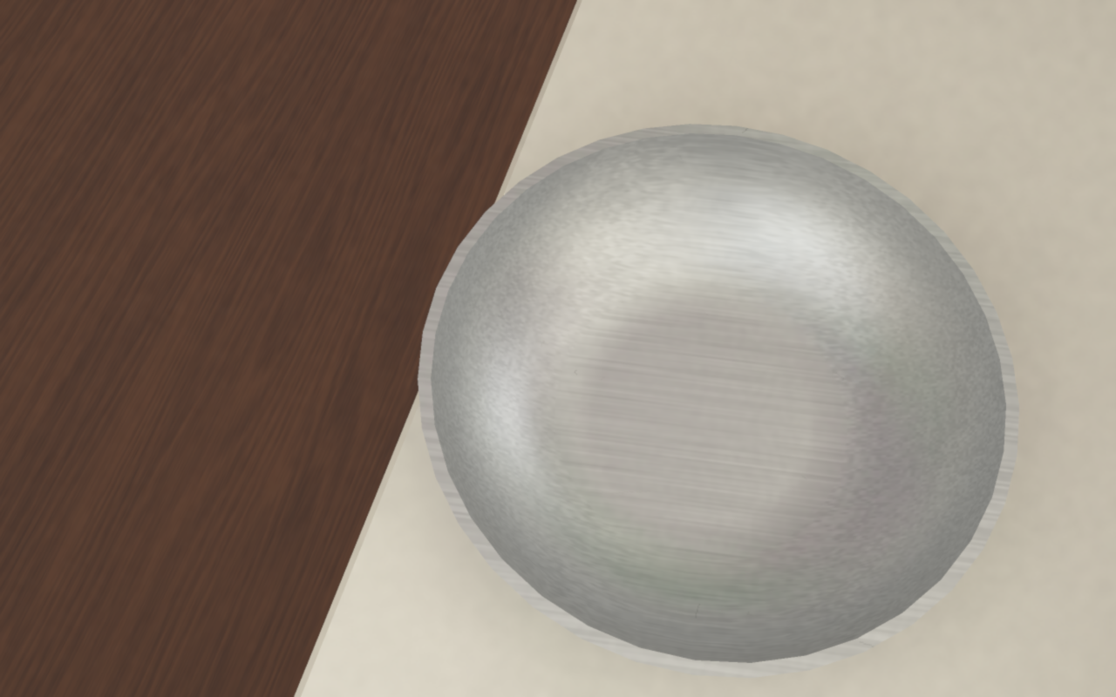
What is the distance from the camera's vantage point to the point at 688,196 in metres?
0.290

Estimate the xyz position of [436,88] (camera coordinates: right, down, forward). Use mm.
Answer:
(-131, -280, 1156)

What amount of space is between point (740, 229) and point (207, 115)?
969mm

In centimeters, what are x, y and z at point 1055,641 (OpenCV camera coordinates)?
(12.0, 7.1, 25.9)

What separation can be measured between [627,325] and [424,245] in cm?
80.7

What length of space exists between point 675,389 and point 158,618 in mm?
770

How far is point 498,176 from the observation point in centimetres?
111.0

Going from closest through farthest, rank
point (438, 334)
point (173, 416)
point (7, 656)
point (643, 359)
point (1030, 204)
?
point (438, 334)
point (643, 359)
point (1030, 204)
point (7, 656)
point (173, 416)

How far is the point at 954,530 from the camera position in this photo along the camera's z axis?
0.797ft

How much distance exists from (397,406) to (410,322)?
0.087 meters

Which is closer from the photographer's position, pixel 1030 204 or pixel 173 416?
pixel 1030 204

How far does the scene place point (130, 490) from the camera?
96.5 centimetres

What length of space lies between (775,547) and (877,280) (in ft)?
0.246

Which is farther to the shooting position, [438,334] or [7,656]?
[7,656]

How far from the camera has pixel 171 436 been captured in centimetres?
98.7

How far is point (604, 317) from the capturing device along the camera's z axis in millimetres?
290

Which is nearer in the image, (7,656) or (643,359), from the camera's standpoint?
(643,359)

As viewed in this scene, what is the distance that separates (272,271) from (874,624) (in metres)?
0.912

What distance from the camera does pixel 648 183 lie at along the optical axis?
28.7cm

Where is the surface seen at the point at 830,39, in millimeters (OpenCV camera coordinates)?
(85, -96, 336)

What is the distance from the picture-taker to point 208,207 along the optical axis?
3.578ft

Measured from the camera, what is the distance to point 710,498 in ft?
0.882

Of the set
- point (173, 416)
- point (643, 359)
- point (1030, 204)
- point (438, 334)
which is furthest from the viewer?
point (173, 416)
